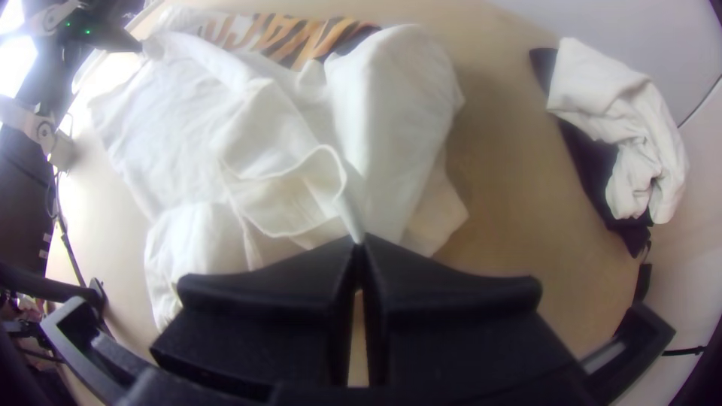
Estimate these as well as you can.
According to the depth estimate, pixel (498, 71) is 11.1 inches from the camera.
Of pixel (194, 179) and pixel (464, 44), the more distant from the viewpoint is pixel (464, 44).
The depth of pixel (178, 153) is 9.6 inches.
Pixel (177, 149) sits 9.7 inches from the camera.
